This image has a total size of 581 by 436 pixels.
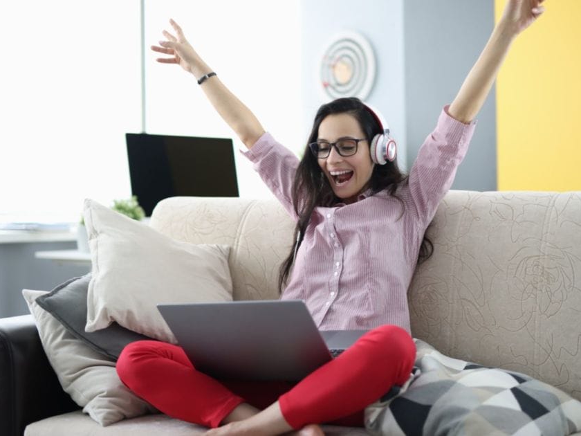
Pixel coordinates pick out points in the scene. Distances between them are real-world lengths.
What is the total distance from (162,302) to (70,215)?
6.53 feet

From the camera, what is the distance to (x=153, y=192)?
2.99m

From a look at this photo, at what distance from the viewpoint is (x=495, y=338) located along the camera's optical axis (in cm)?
155

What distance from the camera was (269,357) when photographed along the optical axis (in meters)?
1.31

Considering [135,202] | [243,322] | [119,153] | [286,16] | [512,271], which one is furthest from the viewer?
[286,16]

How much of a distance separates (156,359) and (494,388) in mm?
659

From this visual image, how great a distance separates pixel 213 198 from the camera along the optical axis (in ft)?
7.04

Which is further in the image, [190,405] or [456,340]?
[456,340]

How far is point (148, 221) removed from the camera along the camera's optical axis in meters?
3.09

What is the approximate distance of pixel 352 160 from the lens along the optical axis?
5.80 ft

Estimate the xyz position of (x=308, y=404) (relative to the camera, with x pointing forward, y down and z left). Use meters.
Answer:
(1.22, 0.33, -0.03)

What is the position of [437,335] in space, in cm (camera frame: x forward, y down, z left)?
(164, 28, -35)

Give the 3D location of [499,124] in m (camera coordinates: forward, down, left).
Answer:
(4.14, -0.56, -1.25)

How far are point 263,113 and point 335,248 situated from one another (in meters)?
3.28

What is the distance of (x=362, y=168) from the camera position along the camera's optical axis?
5.86 feet

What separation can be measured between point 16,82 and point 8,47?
0.15 meters

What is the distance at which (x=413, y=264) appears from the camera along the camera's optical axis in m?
1.67

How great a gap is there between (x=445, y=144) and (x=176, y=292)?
74 cm

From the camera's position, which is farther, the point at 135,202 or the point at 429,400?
the point at 135,202

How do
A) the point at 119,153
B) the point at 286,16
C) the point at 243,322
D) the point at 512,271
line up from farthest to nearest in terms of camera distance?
the point at 286,16 → the point at 119,153 → the point at 512,271 → the point at 243,322

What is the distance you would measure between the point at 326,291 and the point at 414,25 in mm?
3204

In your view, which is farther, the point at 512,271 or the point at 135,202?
the point at 135,202

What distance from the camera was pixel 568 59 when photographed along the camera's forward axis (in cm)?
387
